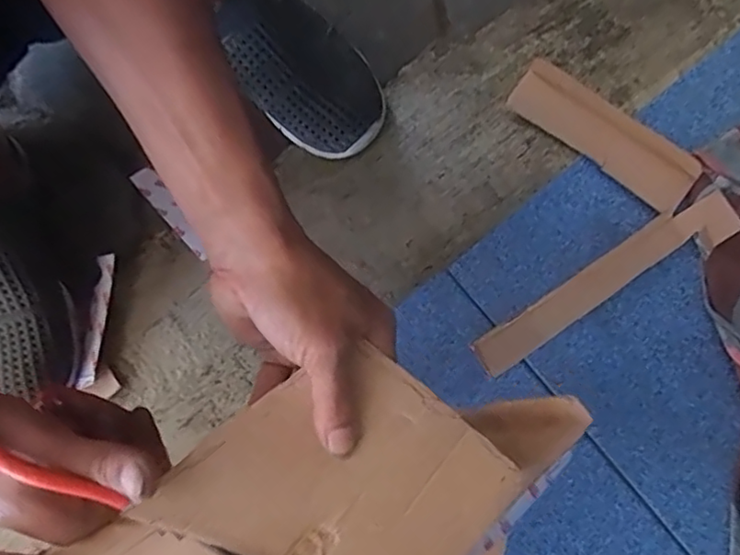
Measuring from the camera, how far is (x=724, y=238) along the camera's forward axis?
0.489 m

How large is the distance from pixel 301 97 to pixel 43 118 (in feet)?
0.841

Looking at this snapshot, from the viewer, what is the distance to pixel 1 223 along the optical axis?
0.508 metres

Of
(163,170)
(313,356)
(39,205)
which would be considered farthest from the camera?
(39,205)

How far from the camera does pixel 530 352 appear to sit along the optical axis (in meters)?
0.483

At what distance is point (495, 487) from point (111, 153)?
47.9cm

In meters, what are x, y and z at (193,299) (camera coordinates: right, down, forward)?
(-0.153, 0.023, 0.544)

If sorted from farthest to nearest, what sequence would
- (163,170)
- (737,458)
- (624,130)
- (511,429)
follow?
1. (624,130)
2. (737,458)
3. (511,429)
4. (163,170)

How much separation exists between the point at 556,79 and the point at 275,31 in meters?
0.253

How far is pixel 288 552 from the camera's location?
302 mm

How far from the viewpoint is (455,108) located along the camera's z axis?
57.5 cm

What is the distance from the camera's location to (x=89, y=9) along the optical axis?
1.011 feet

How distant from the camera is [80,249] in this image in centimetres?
57.7

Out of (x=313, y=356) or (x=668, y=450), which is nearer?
(x=313, y=356)

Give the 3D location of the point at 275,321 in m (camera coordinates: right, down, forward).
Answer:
(-0.046, 0.024, 0.300)

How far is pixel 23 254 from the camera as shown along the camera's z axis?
52.0 cm

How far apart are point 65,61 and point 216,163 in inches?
15.53

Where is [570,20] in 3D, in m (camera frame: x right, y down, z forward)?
(0.199, -0.247, 0.593)

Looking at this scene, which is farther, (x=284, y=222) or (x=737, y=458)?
(x=737, y=458)

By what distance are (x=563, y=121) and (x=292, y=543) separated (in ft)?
1.392

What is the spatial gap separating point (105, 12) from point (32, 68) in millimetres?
370

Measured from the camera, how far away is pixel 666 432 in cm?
46.3

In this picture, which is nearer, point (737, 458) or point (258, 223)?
point (258, 223)
